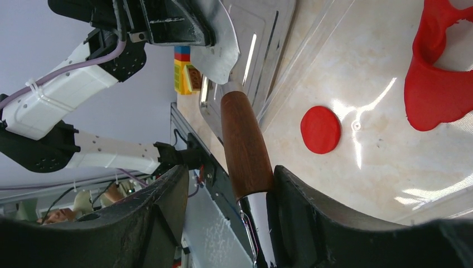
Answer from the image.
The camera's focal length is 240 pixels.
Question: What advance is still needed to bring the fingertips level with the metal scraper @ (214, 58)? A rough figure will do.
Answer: 12 centimetres.

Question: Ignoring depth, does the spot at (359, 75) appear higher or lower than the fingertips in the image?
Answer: In the image, the spot at (359, 75) appears higher than the fingertips.

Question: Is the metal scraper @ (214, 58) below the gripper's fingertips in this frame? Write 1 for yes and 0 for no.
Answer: 0.

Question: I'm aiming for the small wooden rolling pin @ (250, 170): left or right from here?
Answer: Should be right.

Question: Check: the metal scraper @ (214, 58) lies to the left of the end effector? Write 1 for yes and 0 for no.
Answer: 1

